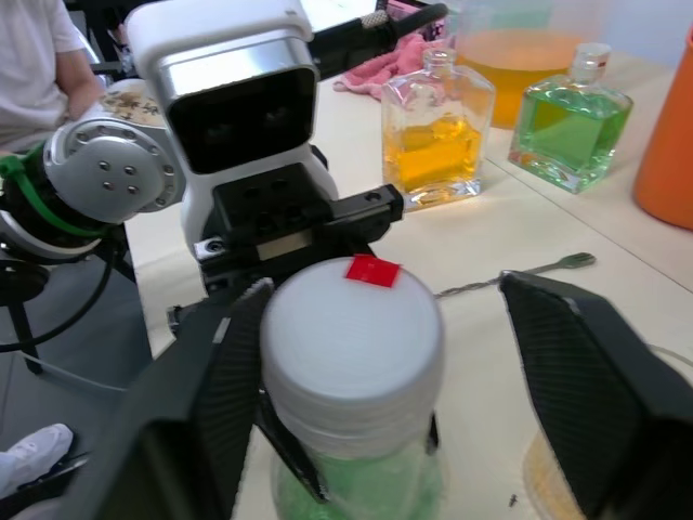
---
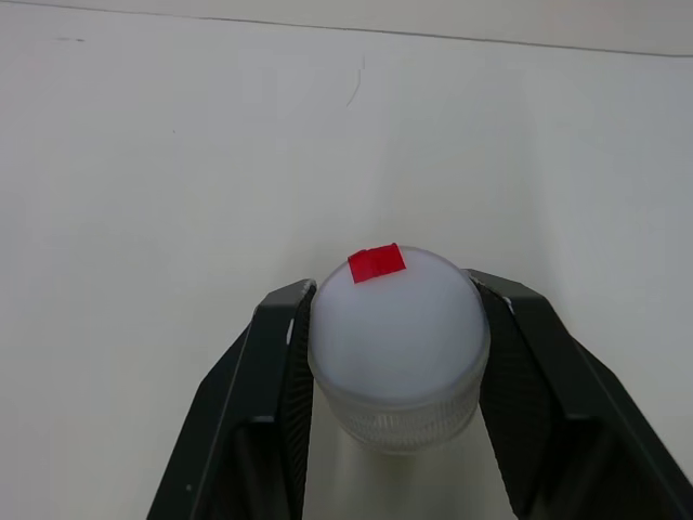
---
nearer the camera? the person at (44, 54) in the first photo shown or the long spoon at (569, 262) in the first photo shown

Going with the long spoon.

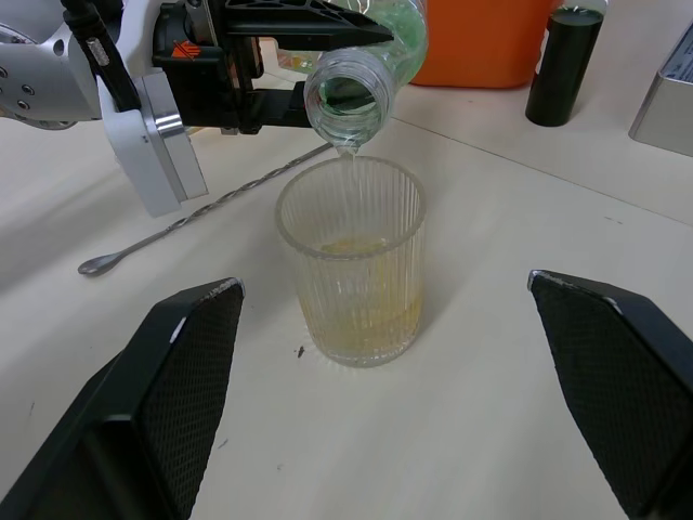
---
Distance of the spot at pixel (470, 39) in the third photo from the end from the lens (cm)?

51.2 centimeters or so.

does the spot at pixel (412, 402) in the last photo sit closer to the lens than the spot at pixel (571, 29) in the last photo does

yep

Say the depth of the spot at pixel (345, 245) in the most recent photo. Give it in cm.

The camera is 22.9 centimeters from the spot at pixel (345, 245) in the most recent photo.

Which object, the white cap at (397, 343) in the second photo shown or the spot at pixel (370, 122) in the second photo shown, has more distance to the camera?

I'd go with the spot at pixel (370, 122) in the second photo shown.

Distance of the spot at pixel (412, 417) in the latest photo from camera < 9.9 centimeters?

nope

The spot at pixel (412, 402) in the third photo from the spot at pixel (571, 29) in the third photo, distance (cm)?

I get 29.2 centimeters.

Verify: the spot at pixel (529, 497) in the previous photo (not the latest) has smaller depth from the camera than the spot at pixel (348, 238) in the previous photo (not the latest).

yep

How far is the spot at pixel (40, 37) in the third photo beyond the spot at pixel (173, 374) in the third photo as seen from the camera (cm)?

I'd say 11.4 centimeters.

